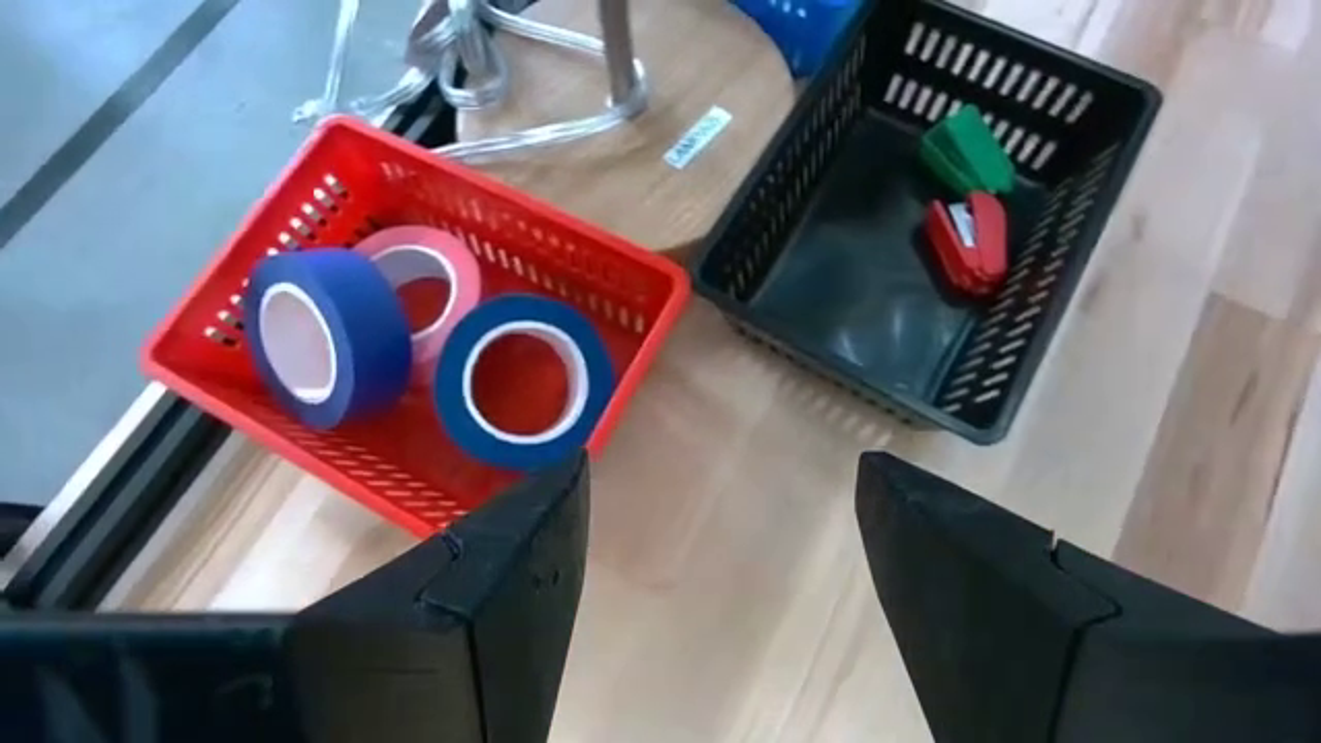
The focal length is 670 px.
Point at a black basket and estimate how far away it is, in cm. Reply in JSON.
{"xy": [1074, 124], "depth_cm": 26.0}
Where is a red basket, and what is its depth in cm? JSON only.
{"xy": [238, 279], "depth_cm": 23.7}
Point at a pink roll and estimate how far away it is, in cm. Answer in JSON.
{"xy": [411, 271], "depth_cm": 27.1}
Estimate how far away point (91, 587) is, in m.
0.244
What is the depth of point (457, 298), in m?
0.254
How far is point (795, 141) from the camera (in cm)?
24.9
